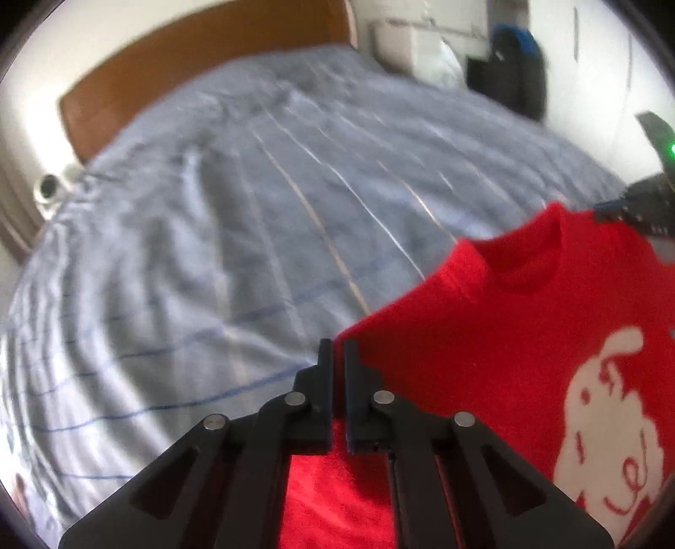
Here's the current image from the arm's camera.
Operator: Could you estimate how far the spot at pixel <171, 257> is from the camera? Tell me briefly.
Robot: Estimated at 0.235 metres.
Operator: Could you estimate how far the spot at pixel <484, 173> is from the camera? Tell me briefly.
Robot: Estimated at 0.264 metres.
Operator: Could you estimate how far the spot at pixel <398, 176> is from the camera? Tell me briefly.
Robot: Estimated at 0.268 metres.
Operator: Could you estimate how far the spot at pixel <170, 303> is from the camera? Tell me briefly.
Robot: Estimated at 0.199 metres.
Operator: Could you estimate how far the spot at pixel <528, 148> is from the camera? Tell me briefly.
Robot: Estimated at 0.296 metres.
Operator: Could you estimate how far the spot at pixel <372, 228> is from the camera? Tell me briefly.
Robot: Estimated at 0.226 metres.
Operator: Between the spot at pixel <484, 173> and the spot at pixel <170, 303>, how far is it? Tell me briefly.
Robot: Estimated: 0.369 metres.
